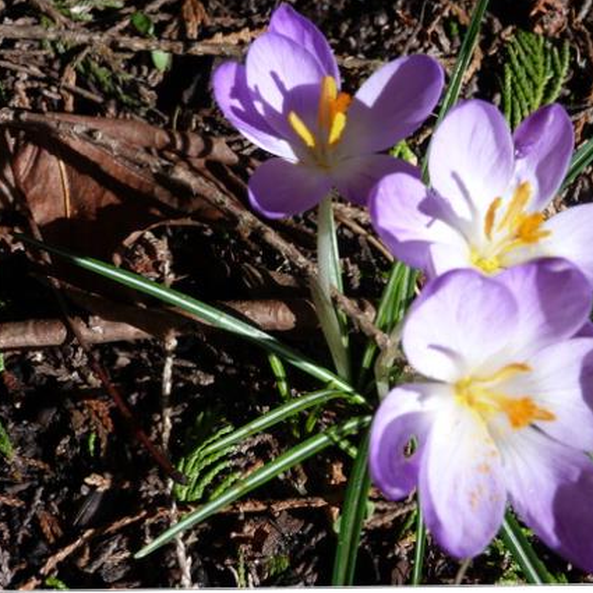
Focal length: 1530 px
Distance between the grass-like leaf at (x=451, y=96) and the flower stem at (x=325, y=285) please
Give it in inches. Round it. Number only.
2
Which of the two, the grass-like leaf at (x=451, y=96) or the crocus flower at (x=518, y=412), is further from the camera?
grass-like leaf
Where along the depth axis is the green leaf blade at (x=257, y=480), counting from the camera (inches)? Round it. Number only.
12
